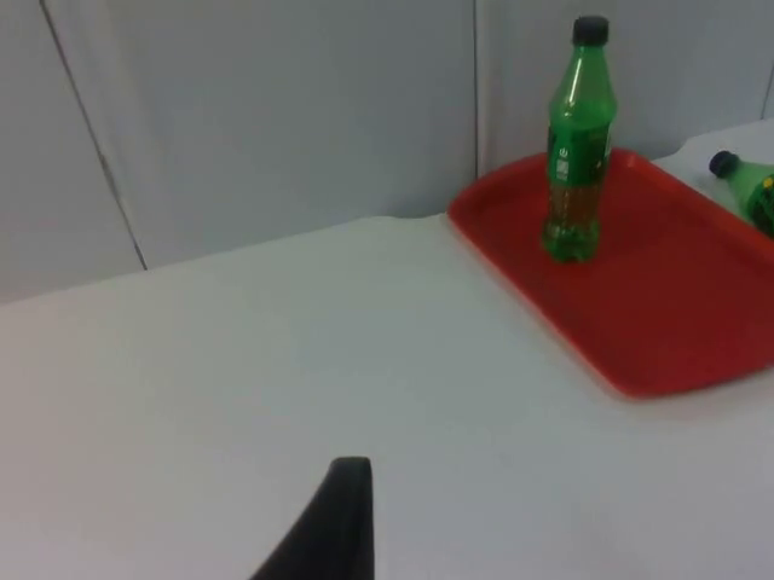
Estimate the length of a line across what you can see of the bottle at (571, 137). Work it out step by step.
Physical size ≈ 5.5 cm
Endpoints: (549, 134), (610, 143)
Size in the image = √((610 − 549)² + (143 − 134)²) = 62 px
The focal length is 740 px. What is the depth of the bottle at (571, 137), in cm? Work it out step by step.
Depth = focal length × physical size / size in the image = 740 × 5.5 / 62 = 65.6 cm
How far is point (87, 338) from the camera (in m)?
0.736
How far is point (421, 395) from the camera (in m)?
0.637
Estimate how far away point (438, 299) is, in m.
0.739
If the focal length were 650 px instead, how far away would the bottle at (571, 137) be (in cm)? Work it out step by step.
Depth = focal length × physical size / size in the image = 650 × 5.5 / 62 = 57.7 cm
